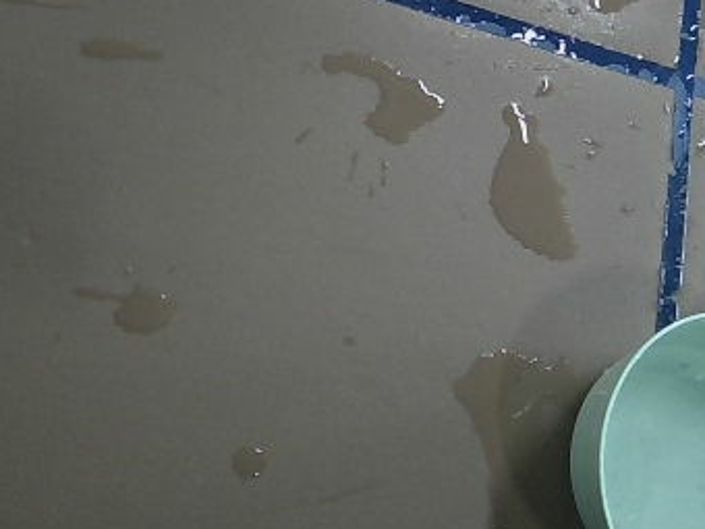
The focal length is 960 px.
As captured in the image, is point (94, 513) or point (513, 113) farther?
point (513, 113)

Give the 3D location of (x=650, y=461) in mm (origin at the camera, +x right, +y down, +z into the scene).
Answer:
(123, 82, 395)

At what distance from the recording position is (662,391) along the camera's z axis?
15.75 inches

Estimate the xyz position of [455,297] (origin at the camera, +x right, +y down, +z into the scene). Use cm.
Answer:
(4.1, 1.3, 38.7)

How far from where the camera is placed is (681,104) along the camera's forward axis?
0.43 meters

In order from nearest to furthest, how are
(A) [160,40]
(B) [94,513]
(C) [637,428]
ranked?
(B) [94,513], (A) [160,40], (C) [637,428]

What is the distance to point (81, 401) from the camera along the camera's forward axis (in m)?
0.34

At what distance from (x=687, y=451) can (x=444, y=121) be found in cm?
17.2

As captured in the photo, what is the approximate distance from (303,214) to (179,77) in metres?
0.07

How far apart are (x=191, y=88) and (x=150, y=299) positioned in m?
0.08

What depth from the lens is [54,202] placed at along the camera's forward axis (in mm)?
352

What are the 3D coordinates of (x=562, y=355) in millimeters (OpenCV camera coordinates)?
(87, 38, 396)

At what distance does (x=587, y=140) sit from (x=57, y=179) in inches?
8.60

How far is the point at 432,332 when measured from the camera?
1.255ft

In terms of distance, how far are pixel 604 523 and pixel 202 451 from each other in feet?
0.48

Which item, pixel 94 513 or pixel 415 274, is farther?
pixel 415 274

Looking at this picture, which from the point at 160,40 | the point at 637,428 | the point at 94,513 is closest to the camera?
the point at 94,513

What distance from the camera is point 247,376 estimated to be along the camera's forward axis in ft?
1.18

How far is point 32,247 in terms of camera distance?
0.35m

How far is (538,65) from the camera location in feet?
1.36

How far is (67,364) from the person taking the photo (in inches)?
13.59

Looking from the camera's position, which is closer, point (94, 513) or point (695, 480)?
point (94, 513)

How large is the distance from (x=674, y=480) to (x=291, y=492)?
161 mm
